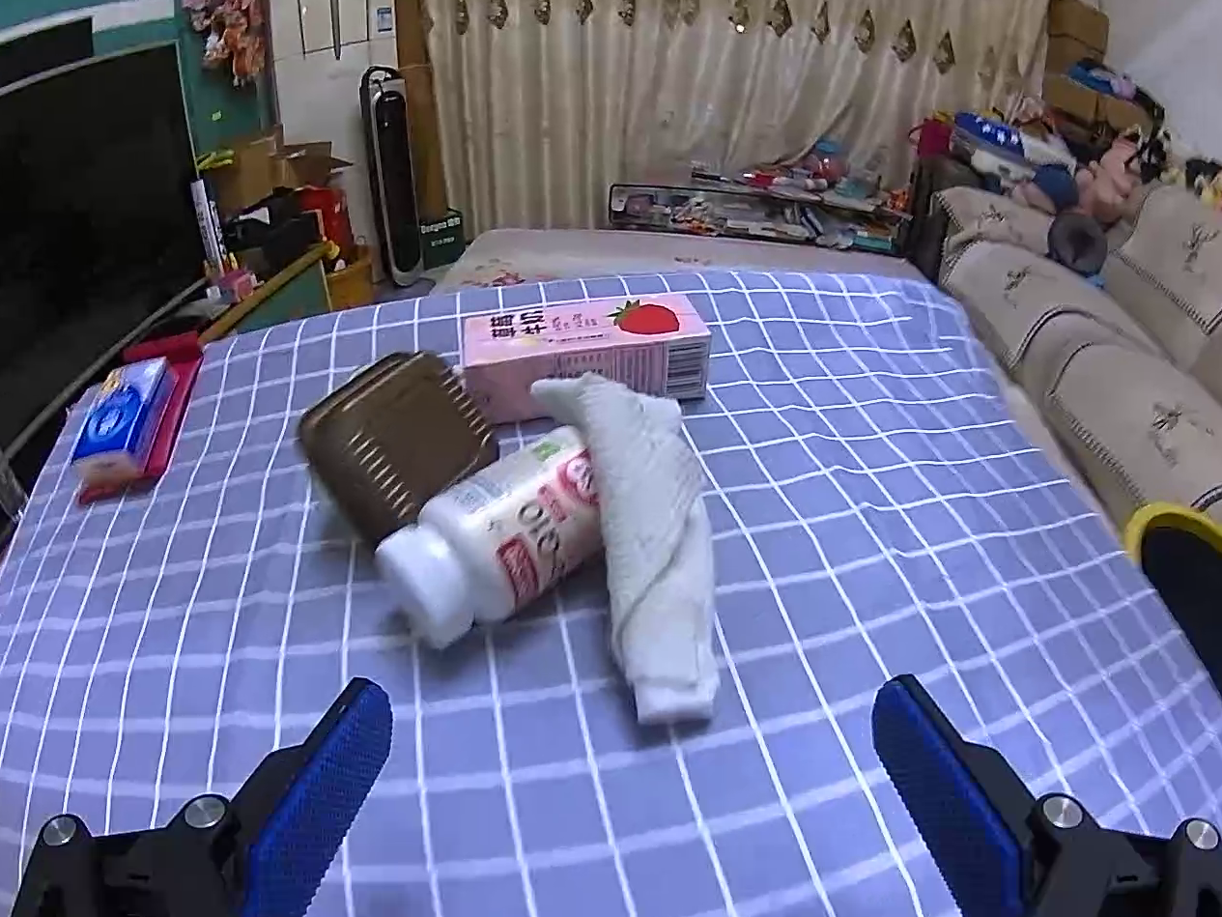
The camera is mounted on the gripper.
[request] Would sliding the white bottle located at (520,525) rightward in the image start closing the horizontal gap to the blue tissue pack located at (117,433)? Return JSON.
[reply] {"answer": "no"}
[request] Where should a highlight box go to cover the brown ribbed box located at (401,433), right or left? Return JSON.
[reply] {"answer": "left"}
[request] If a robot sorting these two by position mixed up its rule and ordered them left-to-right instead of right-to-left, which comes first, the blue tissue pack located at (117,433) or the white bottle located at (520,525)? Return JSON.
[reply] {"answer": "the blue tissue pack"}
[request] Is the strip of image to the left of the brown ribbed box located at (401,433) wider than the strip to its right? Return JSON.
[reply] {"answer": "no"}
